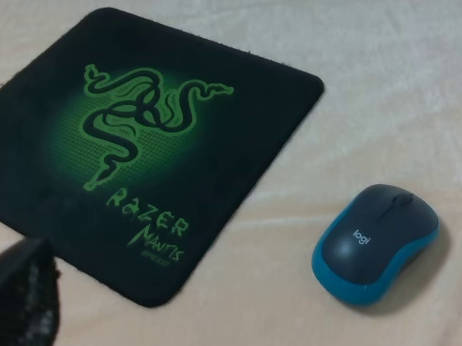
Is the mouse located at (387,226) on the left or right of the gripper as seen in the photo?
Answer:
right
Approach-axis distance from fingertips to the mouse located at (387,226), please. (in millimetres) Number only.
Answer:
223
